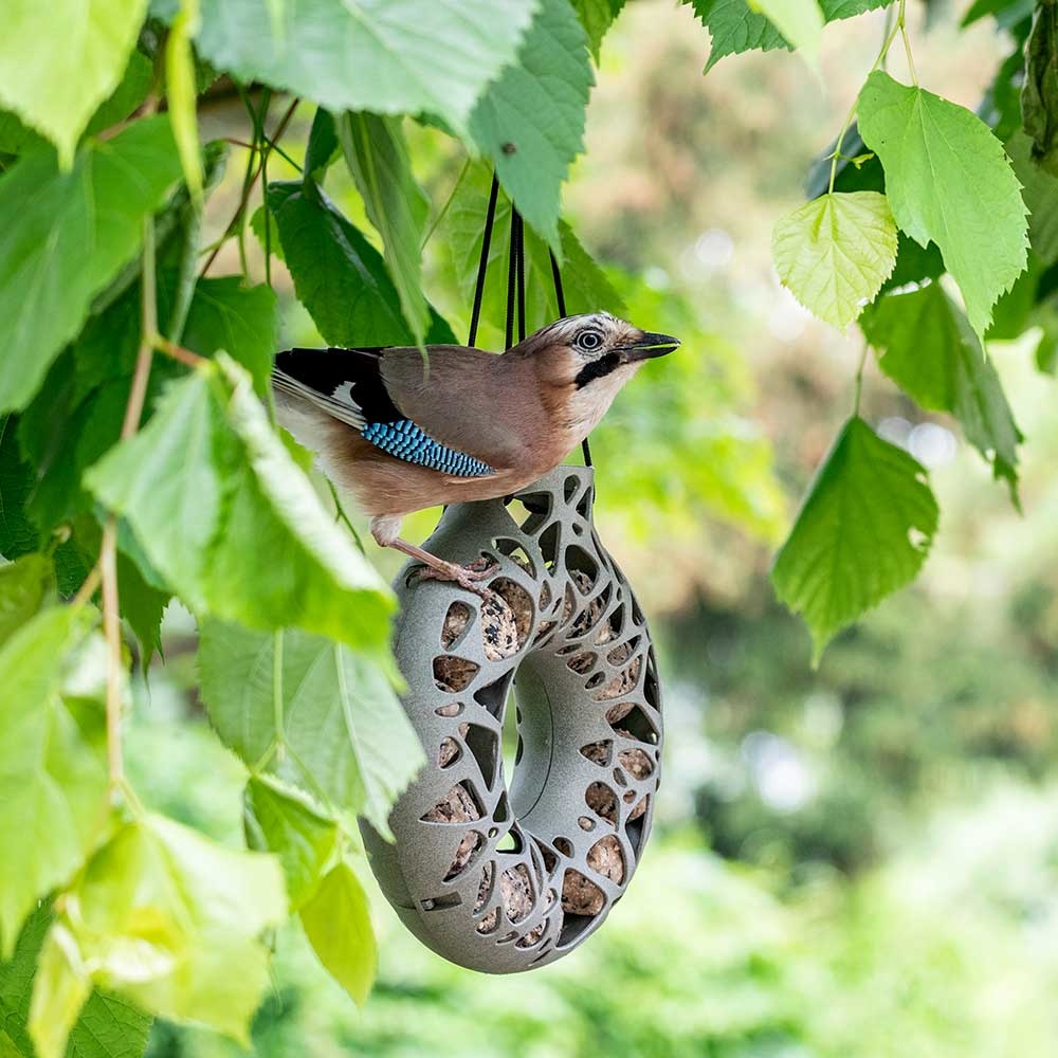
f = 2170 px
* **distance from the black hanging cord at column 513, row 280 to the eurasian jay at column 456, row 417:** 0.17 m
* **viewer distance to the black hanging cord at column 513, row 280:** 1.42 m
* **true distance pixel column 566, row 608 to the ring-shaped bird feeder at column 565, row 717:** 0.11 m
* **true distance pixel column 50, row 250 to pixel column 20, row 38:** 0.09 m
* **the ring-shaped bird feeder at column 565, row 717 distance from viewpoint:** 1.43 m
